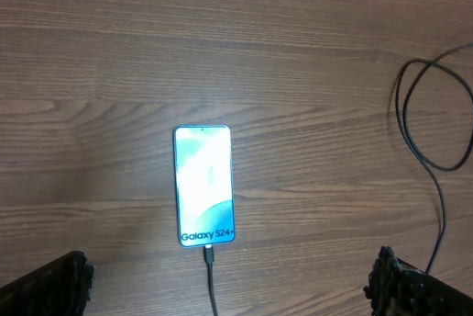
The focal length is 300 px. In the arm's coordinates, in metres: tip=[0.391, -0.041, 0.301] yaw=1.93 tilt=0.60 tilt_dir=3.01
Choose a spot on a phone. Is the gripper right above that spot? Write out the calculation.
Phone: pixel (201, 141)
Where the gripper would land: (162, 202)
Gap right in the image ≈ 0.048 m
Gap up in the image ≈ 0.081 m
Image right, in the arm's axes = (cos(yaw), sin(yaw)) = (cos(1.93), sin(1.93)) = (-0.352, 0.936)
Image up, in the arm's axes = (-sin(yaw), cos(yaw)) = (-0.936, -0.352)
Move = gap right × image right + gap up × image up = 0.048 × (-0.352, 0.936) + 0.081 × (-0.936, -0.352) = (-0.093, 0.016) m
Target = tip + move = (0.391, -0.041) + (-0.093, 0.016) = (0.298, -0.025) m
Length of the move = √((-0.093)² + 0.016²) = 0.094 m
Lined up (within 0.02 m)? 0.094 ≥ 0.02, so no
